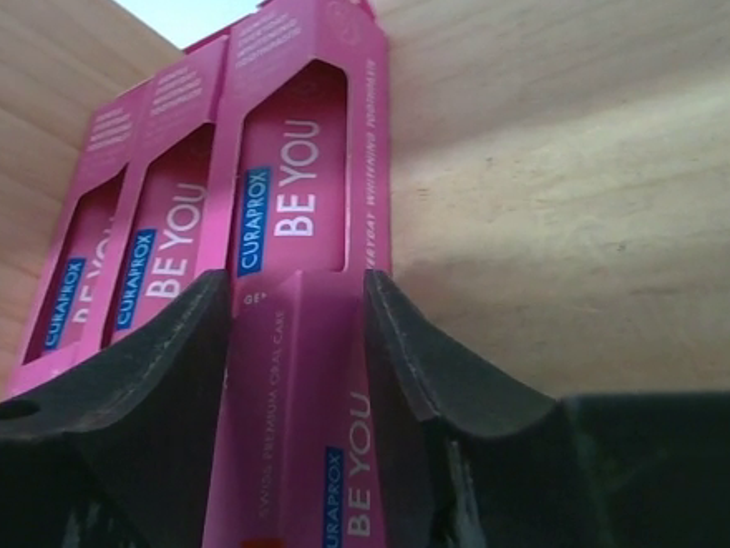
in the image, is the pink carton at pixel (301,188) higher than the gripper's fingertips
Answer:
yes
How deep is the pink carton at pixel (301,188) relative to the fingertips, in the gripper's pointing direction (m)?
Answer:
0.028 m
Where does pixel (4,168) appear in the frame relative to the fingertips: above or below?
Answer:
above
